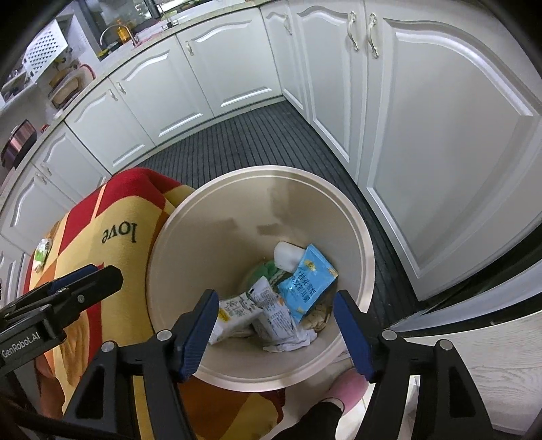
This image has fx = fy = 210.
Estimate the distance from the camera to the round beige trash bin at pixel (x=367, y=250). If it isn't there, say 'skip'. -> 18.7 cm
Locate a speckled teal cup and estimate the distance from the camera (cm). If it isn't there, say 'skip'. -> skip
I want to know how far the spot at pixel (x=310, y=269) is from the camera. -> 34.1 cm
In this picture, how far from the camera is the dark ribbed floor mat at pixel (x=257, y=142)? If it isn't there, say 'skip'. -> 100.2 cm
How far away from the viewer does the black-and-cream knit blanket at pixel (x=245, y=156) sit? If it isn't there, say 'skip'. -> skip
